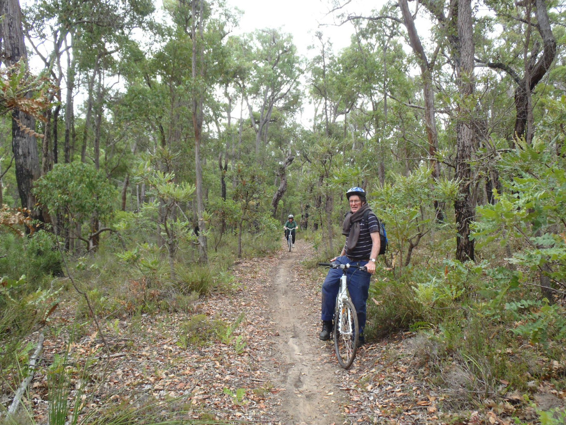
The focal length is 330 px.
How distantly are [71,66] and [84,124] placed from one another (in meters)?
4.66

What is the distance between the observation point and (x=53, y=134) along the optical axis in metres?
14.1

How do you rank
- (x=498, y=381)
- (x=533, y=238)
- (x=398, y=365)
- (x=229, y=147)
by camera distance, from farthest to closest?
1. (x=229, y=147)
2. (x=398, y=365)
3. (x=498, y=381)
4. (x=533, y=238)

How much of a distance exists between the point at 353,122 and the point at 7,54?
25.2 metres

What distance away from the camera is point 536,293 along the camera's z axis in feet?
13.1

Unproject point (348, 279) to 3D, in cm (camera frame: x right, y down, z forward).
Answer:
(87, 89, 445)

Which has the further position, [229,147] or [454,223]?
[229,147]

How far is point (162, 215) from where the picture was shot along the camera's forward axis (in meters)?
7.29

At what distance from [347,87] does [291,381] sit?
1411cm

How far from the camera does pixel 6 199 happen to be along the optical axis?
956 inches

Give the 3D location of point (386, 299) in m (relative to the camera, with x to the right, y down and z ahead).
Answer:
(1.48, 1.24, 4.78)

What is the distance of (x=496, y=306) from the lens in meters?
2.53

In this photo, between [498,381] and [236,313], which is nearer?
[498,381]

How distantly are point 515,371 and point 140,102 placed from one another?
13937mm

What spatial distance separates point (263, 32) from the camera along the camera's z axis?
25142mm

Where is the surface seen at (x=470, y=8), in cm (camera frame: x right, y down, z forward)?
(307, -334, 546)

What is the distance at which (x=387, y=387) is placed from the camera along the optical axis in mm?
3431

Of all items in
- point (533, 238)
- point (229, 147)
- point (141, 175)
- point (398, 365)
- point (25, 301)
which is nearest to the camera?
point (533, 238)

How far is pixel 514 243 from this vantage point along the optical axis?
7.01 m

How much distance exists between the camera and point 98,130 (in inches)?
591

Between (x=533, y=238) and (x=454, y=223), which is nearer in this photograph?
(x=533, y=238)

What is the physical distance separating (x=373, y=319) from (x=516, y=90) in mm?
5936

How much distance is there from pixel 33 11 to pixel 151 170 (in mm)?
10120
